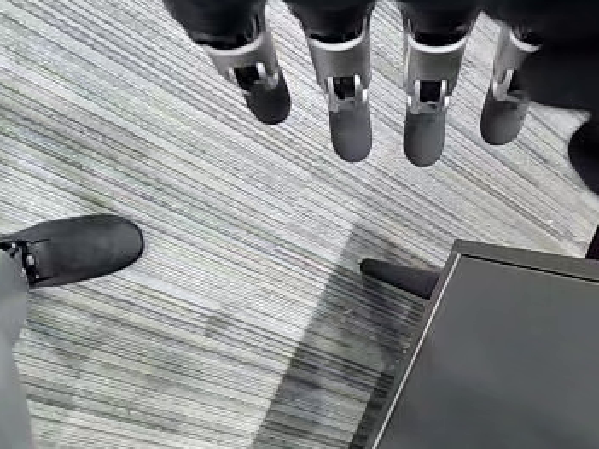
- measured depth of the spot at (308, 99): 65.7 cm
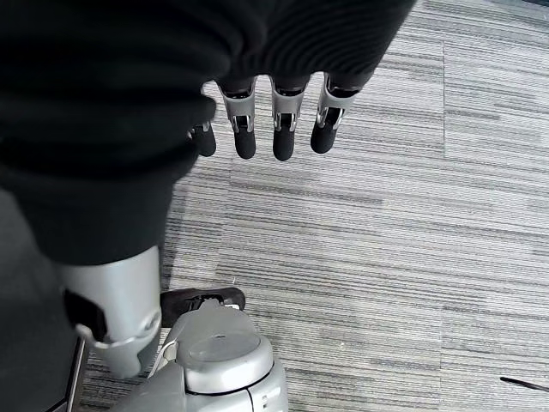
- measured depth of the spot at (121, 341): 7.0 cm
